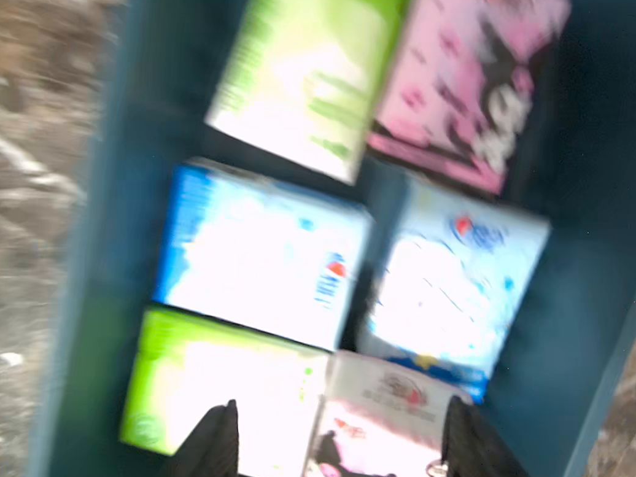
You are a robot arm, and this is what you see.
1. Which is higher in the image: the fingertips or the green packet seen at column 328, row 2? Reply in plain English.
The green packet seen at column 328, row 2 is higher in the image.
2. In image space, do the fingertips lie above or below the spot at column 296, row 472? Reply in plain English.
In the picture, the fingertips are above the spot at column 296, row 472.
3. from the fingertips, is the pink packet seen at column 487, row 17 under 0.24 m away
Yes.
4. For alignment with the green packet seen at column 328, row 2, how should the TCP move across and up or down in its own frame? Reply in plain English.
To line the gripper up with the green packet seen at column 328, row 2 in its own frame, it should move 0.004 m left and 0.077 m up.
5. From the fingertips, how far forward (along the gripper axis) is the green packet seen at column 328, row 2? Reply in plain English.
The fingertips would draw even with the green packet seen at column 328, row 2 after a forward move of 0.088 m.
